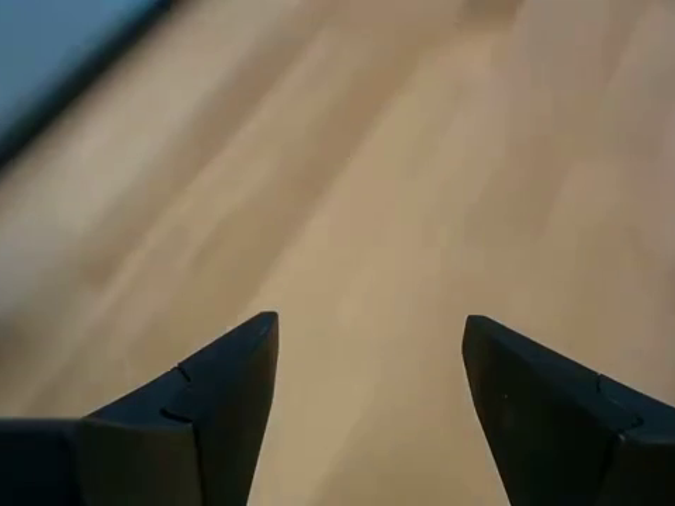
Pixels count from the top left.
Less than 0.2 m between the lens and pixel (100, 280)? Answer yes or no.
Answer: no
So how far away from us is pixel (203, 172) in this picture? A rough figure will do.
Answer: approximately 0.35 m
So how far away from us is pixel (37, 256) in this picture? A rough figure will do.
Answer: approximately 0.33 m
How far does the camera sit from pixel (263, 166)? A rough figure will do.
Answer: approximately 0.35 m
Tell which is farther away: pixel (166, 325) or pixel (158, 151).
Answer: pixel (158, 151)
